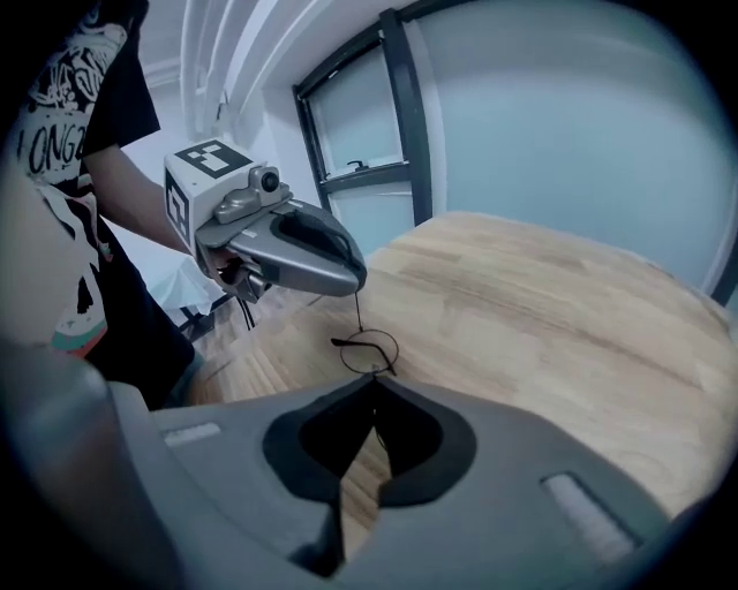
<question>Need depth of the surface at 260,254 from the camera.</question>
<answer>0.111m</answer>
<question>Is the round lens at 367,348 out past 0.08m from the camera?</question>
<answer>yes</answer>
